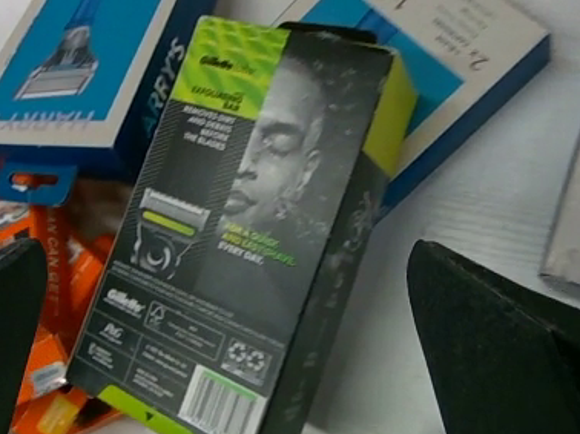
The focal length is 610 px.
- fingertip distance (the black-and-lime box near (x=210, y=325)) (meters): 0.106
